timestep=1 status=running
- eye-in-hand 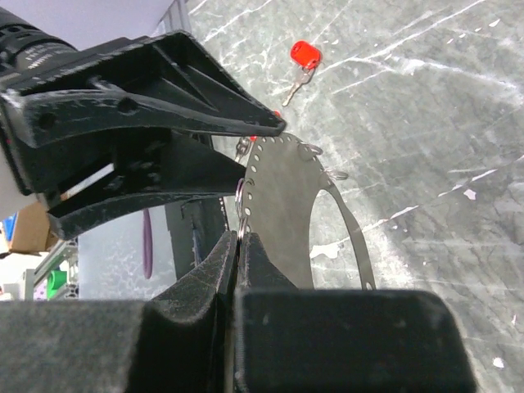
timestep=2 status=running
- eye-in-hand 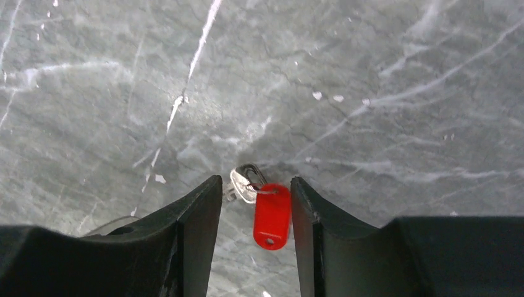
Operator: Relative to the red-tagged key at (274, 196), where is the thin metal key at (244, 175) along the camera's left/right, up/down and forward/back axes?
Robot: left: 1.8 cm; up: 1.1 cm; forward: 0.6 cm
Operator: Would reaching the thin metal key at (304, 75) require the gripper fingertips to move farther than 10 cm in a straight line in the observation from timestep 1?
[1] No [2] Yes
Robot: 2
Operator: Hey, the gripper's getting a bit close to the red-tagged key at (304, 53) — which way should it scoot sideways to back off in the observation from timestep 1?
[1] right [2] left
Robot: 2
